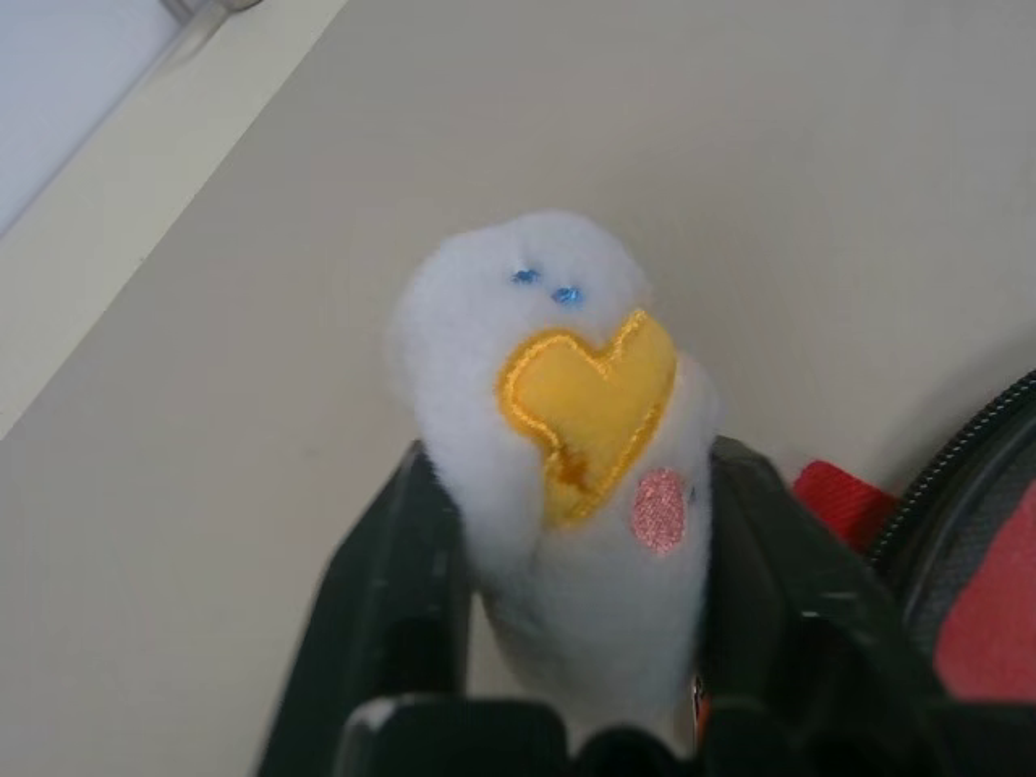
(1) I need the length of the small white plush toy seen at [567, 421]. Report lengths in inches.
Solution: About 2.7 in, I think.
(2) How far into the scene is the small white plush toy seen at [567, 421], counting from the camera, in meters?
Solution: 0.075 m from the camera.
